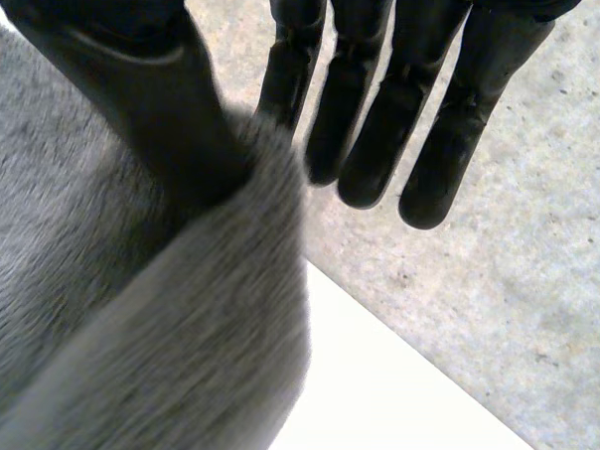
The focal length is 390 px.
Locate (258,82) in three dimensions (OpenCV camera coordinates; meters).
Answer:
(-0.067, -0.232, 0.636)

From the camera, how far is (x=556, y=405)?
0.51 metres

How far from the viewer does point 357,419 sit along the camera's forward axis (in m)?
0.38

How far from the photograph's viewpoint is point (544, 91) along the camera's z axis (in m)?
0.48

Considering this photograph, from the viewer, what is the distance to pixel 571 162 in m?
0.48

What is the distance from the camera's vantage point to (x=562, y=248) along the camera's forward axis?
491mm

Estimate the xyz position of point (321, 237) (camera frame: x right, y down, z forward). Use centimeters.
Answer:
(3.4, 2.0, 61.9)

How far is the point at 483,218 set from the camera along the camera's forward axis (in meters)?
0.52

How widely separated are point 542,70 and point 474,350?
0.38m

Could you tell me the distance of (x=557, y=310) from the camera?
19.71 inches

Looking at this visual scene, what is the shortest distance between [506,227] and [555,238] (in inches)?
2.32

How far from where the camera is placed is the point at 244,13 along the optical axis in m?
0.63

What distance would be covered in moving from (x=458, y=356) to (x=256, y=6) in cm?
61.8

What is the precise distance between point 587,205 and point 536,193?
0.06 metres

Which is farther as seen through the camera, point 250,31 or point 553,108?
point 250,31

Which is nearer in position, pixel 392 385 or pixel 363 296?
pixel 392 385

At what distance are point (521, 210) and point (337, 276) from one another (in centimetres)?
27.4

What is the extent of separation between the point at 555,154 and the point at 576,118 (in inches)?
1.86

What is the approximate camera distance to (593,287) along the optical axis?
1.582 feet

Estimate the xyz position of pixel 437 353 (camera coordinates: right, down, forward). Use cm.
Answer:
(19.9, 18.6, 56.6)
